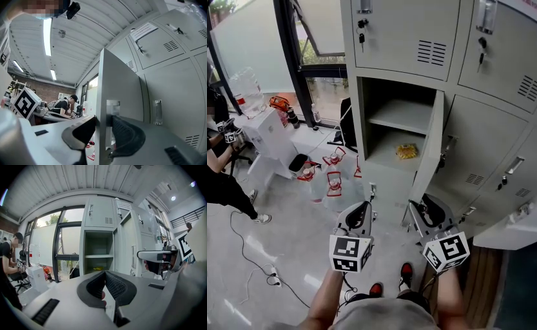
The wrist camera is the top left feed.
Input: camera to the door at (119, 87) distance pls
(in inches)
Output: About 5.0 in.
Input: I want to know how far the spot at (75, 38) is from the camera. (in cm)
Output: About 126.2 cm.
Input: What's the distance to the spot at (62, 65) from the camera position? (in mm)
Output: About 2202 mm.
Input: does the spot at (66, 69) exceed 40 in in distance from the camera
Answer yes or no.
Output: Yes.
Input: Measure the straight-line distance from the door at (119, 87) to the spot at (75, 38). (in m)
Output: About 1.891 m.
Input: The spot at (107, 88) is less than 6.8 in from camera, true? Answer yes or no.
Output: Yes.
